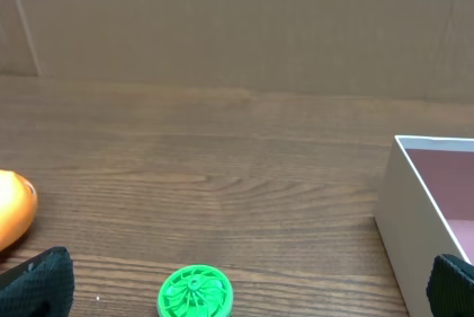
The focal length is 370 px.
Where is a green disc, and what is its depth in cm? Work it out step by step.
Position in the image: (196, 297)
Edge pixels: (158, 301), (232, 301)
Apparent span = 232 - 158 = 74 px
True span ≈ 4.9 cm
Depth = focal length · true span / apparent span = 370 · 4.9 / 74 = 24.5 cm
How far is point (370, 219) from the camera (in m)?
0.353
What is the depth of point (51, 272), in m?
0.085
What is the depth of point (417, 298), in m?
0.253
